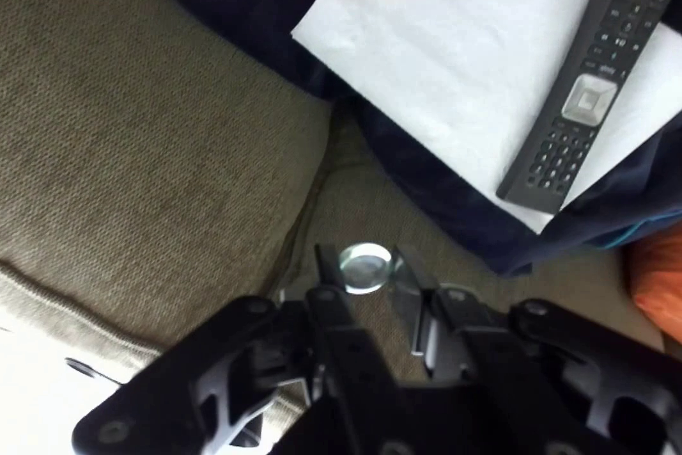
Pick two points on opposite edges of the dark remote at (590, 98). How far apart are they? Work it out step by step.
Actual size ≈ 4.9 cm
Opposite edges: (555, 80), (609, 108)
Size in pixels = √((609 - 555)² + (108 - 80)²) = 61 px
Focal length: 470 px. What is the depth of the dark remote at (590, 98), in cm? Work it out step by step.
Distance = focal length × actual size / size in pixels = 470 × 4.9 / 61 = 37.8 cm
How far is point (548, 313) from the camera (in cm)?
11.8
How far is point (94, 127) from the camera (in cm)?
33.7
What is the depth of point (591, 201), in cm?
40.3
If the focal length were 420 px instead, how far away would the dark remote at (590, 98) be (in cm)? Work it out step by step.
Distance = focal length × actual size / size in pixels = 420 × 4.9 / 61 = 33.7 cm
